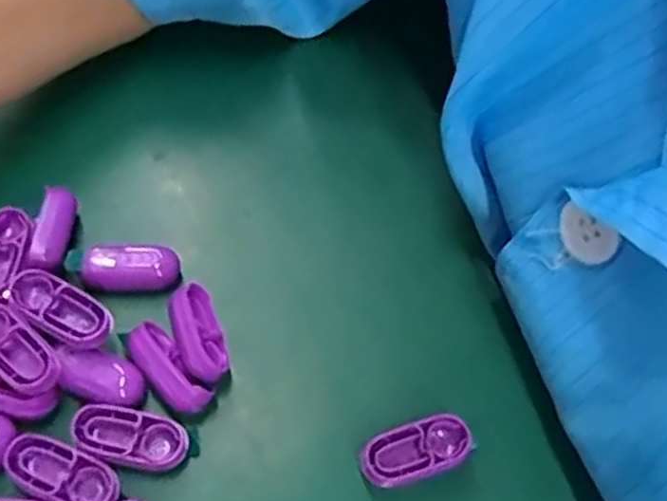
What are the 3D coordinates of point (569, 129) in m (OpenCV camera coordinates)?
(0.069, -0.036, 0.216)

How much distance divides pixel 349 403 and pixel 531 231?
11.5 centimetres

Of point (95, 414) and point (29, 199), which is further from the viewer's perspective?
point (29, 199)

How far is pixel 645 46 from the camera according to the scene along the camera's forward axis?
198 millimetres

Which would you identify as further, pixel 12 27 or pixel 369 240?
pixel 369 240

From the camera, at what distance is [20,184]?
28.5 centimetres

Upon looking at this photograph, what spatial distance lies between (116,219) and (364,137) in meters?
0.11

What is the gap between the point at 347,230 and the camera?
0.30 m

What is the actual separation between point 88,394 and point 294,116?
14.7cm

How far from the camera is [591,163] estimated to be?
21.1cm

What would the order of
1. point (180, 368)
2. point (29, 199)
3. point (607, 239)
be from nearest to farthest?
point (607, 239), point (180, 368), point (29, 199)

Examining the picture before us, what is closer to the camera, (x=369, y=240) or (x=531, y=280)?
(x=531, y=280)

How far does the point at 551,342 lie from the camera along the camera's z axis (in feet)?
0.72

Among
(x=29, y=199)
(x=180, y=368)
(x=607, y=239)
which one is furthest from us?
(x=29, y=199)

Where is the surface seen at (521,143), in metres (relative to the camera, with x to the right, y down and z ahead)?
(0.058, -0.033, 0.226)

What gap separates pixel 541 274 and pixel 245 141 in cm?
14.4

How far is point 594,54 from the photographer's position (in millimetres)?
207

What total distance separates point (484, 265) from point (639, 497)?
0.10m

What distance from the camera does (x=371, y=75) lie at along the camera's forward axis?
0.999ft

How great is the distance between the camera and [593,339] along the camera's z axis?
8.14 inches

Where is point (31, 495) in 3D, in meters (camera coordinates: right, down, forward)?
(-0.086, 0.070, 0.205)

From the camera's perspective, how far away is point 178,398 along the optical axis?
221mm

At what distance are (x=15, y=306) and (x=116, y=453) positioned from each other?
0.06m
